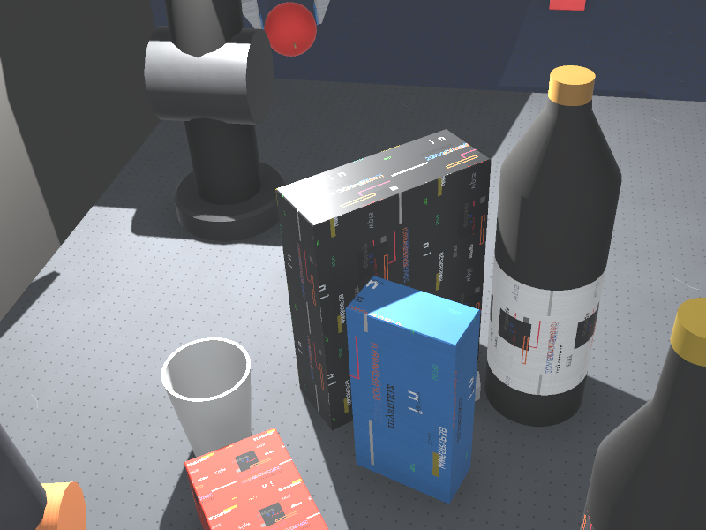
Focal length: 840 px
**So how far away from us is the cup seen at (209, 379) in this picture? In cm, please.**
72.2 cm

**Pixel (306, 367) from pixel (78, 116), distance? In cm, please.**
57.0 cm

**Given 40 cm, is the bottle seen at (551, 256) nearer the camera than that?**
no

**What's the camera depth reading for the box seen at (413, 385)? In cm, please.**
61.2 cm

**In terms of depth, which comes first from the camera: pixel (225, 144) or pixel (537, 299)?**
pixel (537, 299)

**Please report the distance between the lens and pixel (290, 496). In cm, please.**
60.8 cm

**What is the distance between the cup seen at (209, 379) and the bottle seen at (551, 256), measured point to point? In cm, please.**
30.7 cm

